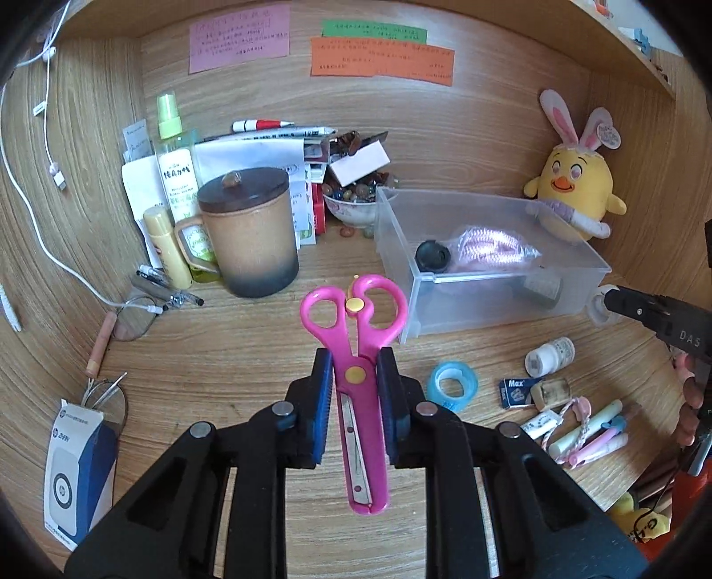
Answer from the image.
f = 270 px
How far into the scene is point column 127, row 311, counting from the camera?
239 millimetres.
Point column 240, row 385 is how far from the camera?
201 millimetres.
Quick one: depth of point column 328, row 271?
310 millimetres.
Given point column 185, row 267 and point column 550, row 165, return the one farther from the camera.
Point column 550, row 165.
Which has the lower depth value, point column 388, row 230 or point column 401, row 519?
Point column 401, row 519.
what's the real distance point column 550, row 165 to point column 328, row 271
429 millimetres.
